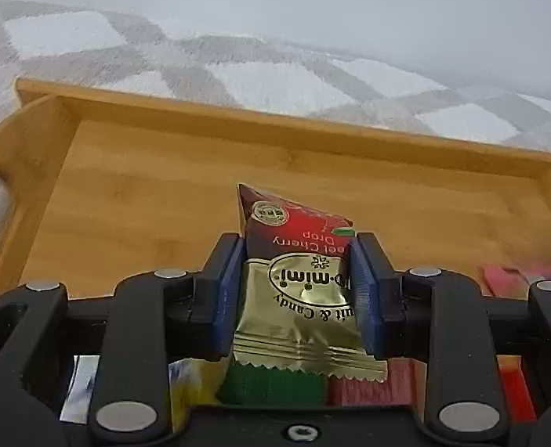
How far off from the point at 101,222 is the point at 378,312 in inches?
8.00

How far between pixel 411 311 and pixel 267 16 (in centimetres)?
45.6

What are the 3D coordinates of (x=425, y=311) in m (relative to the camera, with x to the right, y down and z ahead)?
(0.027, 0.016, 0.103)

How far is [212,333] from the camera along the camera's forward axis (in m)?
0.102

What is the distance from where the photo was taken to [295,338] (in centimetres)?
13.3

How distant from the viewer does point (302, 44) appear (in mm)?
528

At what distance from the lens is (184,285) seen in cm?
10.8

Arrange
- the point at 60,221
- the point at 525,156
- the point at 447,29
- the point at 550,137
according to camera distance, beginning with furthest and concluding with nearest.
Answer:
the point at 447,29
the point at 550,137
the point at 525,156
the point at 60,221

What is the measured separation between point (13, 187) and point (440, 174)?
0.249m

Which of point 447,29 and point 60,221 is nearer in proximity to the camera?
point 60,221

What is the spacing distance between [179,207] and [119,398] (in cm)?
23.1

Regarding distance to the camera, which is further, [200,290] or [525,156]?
[525,156]

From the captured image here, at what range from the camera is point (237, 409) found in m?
0.070

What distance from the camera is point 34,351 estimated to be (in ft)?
0.260

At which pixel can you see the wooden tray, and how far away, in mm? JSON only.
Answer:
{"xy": [147, 177], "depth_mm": 309}

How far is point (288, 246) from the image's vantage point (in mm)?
144

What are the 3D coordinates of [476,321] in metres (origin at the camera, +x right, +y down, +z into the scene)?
(0.031, 0.016, 0.087)

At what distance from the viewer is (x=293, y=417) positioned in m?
0.068
